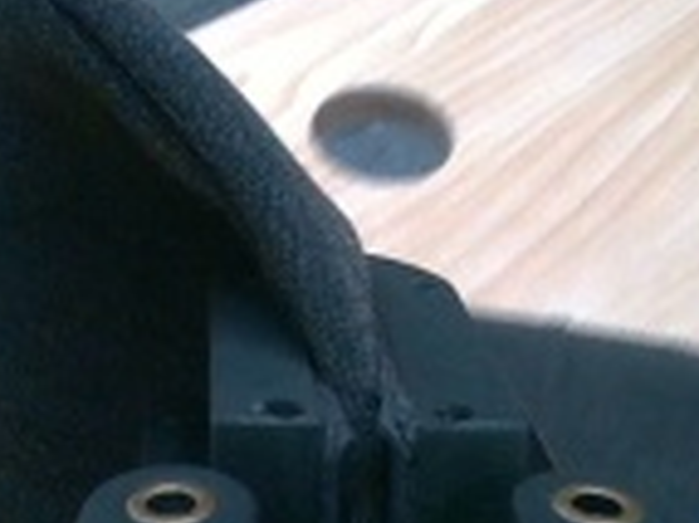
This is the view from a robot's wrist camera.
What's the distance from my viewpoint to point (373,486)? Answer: 9cm
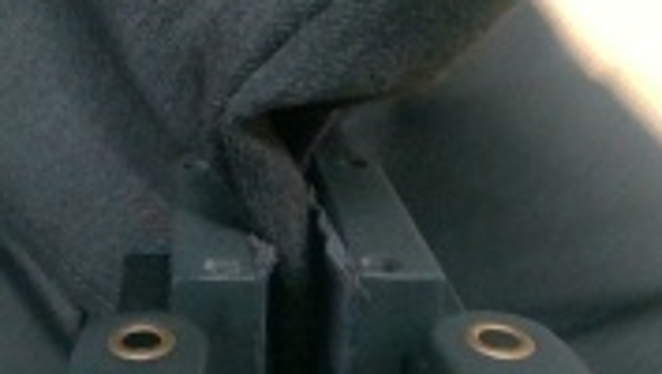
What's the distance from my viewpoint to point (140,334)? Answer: 7cm
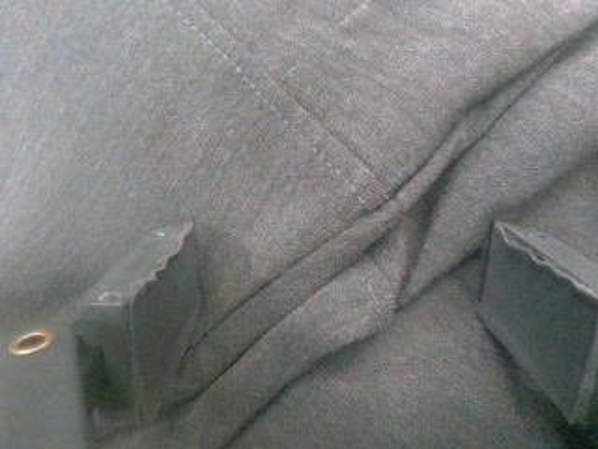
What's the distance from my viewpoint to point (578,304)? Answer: 7cm
